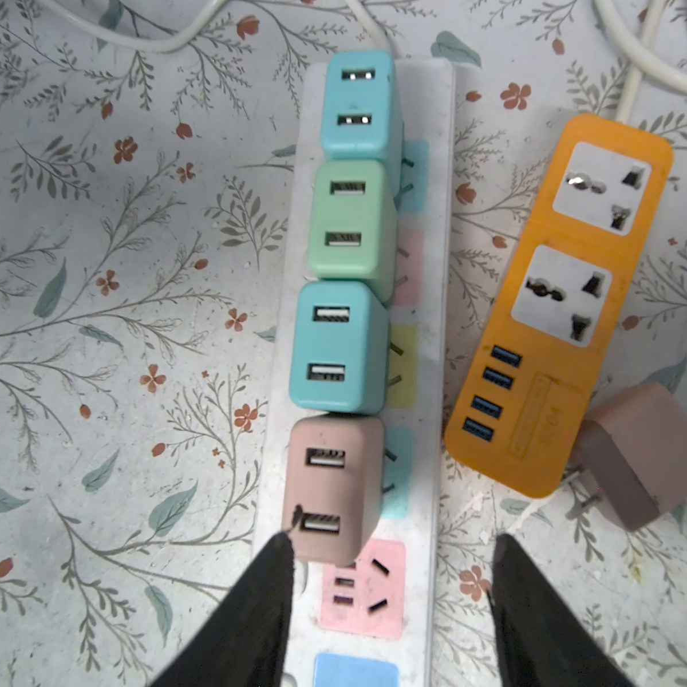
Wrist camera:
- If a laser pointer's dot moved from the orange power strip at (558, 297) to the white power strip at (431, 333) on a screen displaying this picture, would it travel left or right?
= left
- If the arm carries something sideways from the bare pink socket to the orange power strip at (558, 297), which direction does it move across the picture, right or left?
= right
